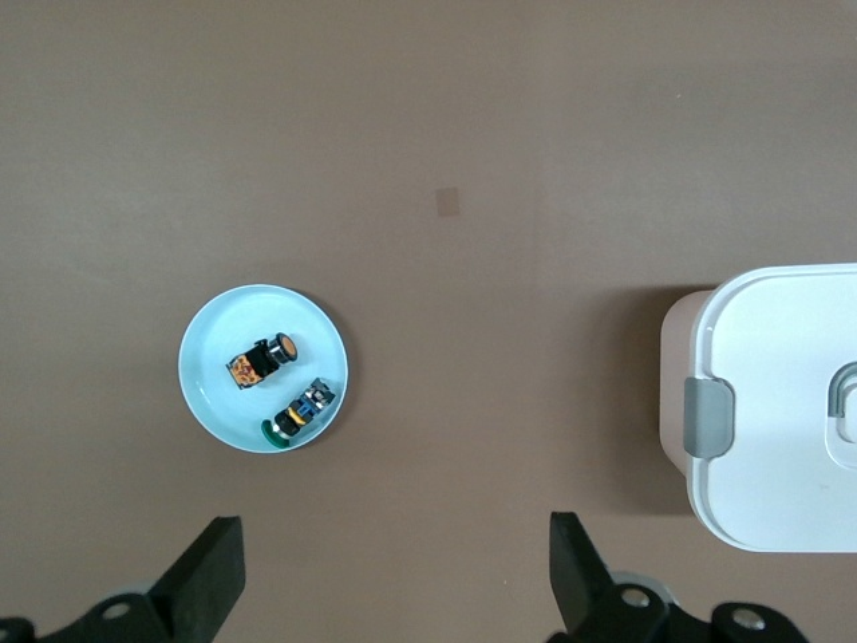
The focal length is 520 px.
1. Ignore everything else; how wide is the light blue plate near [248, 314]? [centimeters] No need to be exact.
18 cm
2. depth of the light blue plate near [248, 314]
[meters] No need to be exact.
0.57 m
